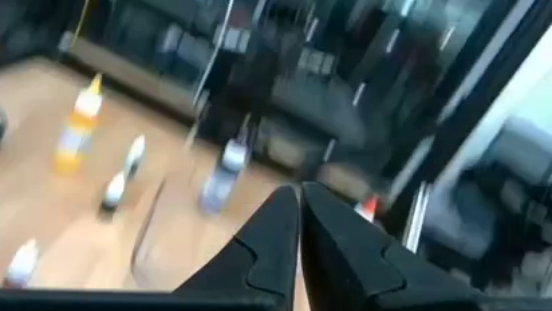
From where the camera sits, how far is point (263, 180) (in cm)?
76.9

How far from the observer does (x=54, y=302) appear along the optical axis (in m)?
0.04

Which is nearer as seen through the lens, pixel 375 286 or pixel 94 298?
pixel 94 298

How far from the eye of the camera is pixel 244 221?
60.5 cm

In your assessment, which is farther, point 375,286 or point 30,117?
point 30,117

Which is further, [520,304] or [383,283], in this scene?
[383,283]

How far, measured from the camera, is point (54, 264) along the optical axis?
0.40 meters

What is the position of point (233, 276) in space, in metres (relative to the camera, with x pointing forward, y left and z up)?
(0.062, 0.006, -0.017)

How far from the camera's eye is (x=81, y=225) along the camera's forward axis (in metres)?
0.45

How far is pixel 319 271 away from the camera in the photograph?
0.08 meters

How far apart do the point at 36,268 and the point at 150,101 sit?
1.526 ft

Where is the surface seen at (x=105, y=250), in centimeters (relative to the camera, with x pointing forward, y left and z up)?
(44.5, 17.8, -9.8)

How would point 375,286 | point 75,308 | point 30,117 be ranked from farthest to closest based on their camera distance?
point 30,117 → point 375,286 → point 75,308

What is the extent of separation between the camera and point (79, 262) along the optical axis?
1.362ft

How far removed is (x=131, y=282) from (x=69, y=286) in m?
0.06

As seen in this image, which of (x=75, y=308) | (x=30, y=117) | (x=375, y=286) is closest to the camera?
(x=75, y=308)

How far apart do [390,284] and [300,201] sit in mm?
36

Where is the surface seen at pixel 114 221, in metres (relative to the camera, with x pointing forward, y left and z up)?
(0.485, 0.183, -0.075)

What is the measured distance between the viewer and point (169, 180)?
0.61 metres

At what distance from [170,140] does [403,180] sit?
430 mm

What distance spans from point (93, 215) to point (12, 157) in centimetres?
11.8

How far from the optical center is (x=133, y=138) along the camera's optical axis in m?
0.65

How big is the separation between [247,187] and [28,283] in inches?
15.49
